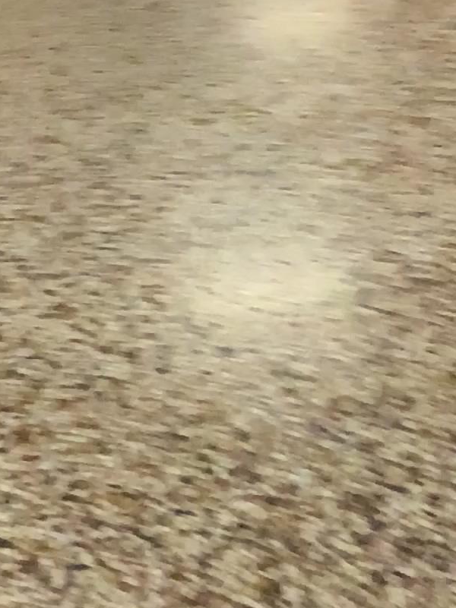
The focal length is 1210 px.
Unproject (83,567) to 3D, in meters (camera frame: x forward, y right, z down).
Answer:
(1.64, -0.20, 0.36)

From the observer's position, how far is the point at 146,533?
5.52ft

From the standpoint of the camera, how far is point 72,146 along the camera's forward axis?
2.67m

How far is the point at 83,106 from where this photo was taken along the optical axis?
9.28ft

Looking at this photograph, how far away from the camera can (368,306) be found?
6.84ft

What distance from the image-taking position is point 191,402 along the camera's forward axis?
191 cm

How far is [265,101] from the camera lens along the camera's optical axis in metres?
2.78

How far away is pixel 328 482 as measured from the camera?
173 centimetres

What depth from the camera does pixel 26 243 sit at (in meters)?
2.34

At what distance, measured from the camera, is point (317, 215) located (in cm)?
235

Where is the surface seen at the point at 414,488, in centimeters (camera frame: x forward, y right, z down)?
(171, 26, 26)
